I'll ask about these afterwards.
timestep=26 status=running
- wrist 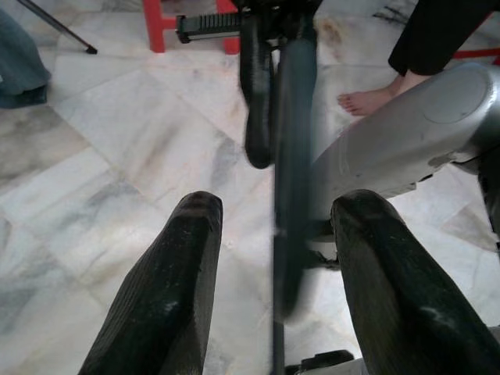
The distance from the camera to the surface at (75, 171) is 38.4 inches.
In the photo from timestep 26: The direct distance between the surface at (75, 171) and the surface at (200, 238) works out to 41.5 inches.
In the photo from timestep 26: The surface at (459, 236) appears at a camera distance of 37.4 inches.
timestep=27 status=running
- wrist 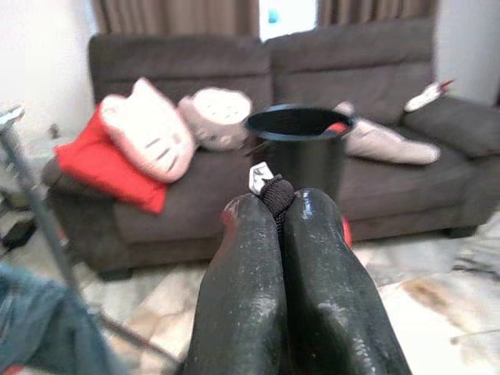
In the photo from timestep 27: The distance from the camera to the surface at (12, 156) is 23.2 inches.
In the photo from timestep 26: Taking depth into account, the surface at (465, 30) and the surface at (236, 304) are 37.3 inches apart.
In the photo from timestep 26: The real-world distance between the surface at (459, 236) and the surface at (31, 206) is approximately 50.0 inches.
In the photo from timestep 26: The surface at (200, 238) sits 2.8 inches from the camera.
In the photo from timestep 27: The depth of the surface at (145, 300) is 48.1 inches.
